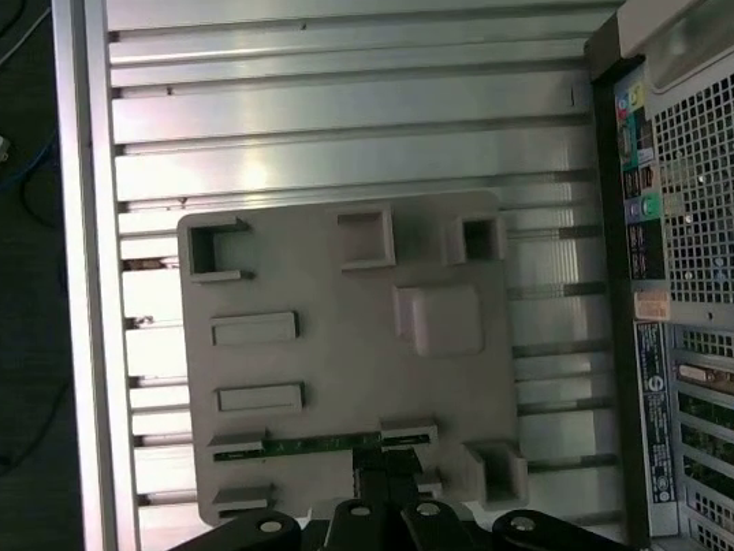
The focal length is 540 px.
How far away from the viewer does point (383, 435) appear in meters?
0.348

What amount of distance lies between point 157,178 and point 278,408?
0.573 feet

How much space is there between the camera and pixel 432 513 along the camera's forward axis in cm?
11.7

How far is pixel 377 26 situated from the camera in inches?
14.65

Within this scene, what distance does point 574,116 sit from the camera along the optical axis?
1.241 ft

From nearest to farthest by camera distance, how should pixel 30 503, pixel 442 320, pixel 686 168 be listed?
pixel 442 320 < pixel 686 168 < pixel 30 503

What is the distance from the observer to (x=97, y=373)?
36.0 cm

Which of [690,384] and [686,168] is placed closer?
[686,168]

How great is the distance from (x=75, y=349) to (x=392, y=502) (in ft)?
1.009

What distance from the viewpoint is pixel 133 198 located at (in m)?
0.362

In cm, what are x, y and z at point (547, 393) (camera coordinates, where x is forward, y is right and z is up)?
(37.7, 12.4, -8.1)

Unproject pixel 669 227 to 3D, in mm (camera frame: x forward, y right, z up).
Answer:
(315, 175, 28)

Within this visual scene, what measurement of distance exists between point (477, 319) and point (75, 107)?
0.308m

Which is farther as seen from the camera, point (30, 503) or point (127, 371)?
point (30, 503)

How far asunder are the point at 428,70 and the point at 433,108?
0.090ft

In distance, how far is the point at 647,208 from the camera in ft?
1.102

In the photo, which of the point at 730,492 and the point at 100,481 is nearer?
the point at 730,492

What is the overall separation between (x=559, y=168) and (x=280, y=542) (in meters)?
0.335

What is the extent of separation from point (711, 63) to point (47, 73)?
51.39 inches

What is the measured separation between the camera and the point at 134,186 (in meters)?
0.362

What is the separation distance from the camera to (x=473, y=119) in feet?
1.230

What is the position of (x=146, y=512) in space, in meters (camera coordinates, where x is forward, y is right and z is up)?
(0.361, -0.148, -0.160)

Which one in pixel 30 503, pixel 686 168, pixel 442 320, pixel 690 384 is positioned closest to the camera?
pixel 442 320
